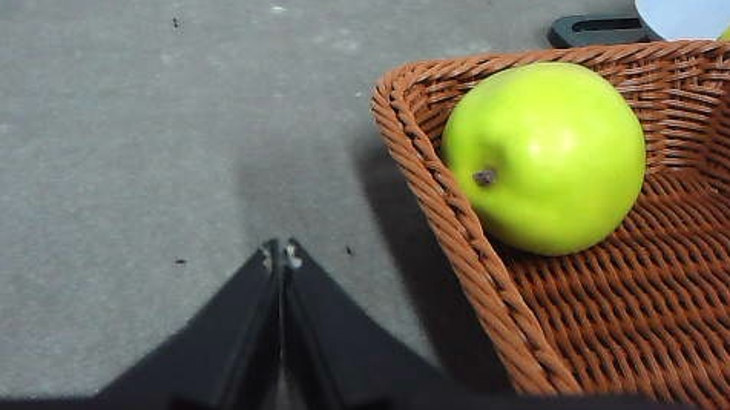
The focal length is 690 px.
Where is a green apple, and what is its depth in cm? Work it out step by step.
Pixel: (543, 140)
Edges: (501, 71), (599, 240)
Size in the image = √((599 − 501)² + (240 − 71)²) = 195 px
Real size ≈ 7.1 cm
Distance = focal length × real size / size in the image = 690 × 7.1 / 195 = 25.1 cm
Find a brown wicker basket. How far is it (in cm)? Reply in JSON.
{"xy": [649, 312], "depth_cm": 25.7}
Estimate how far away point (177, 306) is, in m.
0.278
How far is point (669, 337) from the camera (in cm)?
24.7
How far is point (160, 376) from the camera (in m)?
0.083
